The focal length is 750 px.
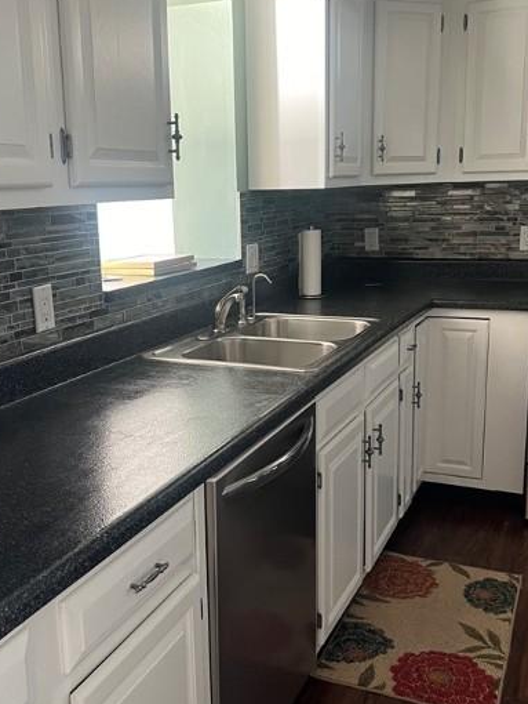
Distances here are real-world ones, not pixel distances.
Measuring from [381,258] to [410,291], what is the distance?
0.56 meters

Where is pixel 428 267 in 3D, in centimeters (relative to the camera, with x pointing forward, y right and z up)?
(372, 81, 42)

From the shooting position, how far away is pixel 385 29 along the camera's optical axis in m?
3.22

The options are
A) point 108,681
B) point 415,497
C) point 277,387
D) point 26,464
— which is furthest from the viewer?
point 415,497

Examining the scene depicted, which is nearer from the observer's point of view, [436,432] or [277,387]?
[277,387]

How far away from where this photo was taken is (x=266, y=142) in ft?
9.47

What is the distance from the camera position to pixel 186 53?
279 centimetres

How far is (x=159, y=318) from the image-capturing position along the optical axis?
7.66ft

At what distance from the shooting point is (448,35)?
10.8 feet

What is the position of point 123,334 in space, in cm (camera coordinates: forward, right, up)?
(216, -41, 5)

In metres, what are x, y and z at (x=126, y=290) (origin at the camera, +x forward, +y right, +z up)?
(2.21, -0.41, 0.18)

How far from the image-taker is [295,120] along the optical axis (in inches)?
112

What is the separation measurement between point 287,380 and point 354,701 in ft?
3.07

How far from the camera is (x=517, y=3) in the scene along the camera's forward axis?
3.16m

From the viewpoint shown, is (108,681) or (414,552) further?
(414,552)

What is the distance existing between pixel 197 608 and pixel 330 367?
784 millimetres

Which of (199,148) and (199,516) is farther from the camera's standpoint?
(199,148)

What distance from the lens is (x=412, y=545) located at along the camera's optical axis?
2.97 m

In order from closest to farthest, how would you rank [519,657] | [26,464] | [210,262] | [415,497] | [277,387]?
[26,464] → [277,387] → [519,657] → [210,262] → [415,497]

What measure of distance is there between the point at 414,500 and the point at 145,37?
2368 millimetres

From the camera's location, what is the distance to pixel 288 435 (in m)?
1.76

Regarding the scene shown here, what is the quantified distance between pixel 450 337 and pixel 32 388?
75.5 inches

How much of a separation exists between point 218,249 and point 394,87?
1.12 meters
